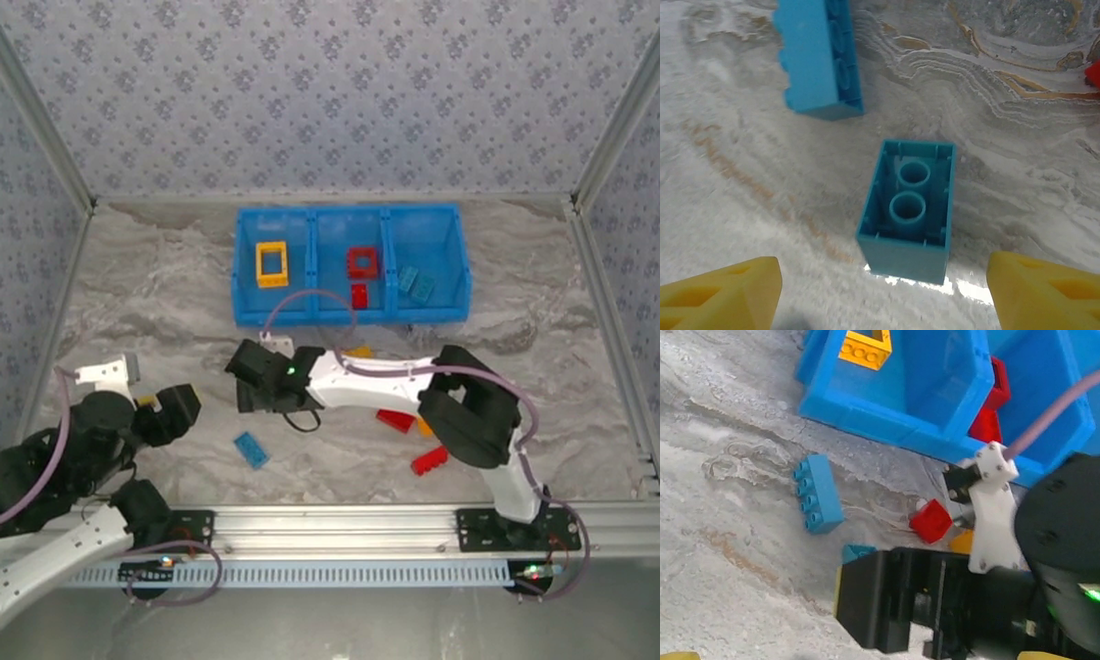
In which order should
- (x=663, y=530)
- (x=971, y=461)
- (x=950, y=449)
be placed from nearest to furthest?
(x=971, y=461) → (x=663, y=530) → (x=950, y=449)

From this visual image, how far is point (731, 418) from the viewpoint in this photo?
1.172ft

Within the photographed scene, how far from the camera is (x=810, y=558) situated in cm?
34.1

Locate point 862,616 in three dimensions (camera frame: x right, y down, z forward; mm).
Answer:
(-11, 73, 238)

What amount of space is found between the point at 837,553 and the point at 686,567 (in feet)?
0.417

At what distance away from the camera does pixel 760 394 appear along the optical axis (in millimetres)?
385

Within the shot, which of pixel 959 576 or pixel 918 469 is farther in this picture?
pixel 918 469

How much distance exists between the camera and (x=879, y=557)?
0.775ft

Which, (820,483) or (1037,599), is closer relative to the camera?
(1037,599)

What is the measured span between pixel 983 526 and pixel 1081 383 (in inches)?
3.88

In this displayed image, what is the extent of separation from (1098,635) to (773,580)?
235 millimetres

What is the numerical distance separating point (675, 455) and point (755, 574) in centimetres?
11.7

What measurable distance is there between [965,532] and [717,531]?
0.245m

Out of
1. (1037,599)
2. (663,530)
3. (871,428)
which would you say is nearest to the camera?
(1037,599)

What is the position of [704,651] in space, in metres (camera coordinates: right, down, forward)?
(-0.124, 0.110, 0.268)

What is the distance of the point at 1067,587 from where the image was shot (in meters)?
0.143

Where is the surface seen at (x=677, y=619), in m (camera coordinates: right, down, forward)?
(-0.143, 0.088, 0.267)

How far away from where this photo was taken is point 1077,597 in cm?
14.3

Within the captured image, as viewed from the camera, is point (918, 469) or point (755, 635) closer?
point (755, 635)

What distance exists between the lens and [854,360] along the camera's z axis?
0.459 meters

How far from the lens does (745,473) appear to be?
0.342m

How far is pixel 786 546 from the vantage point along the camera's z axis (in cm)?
33.4

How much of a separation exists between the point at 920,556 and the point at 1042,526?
91 millimetres
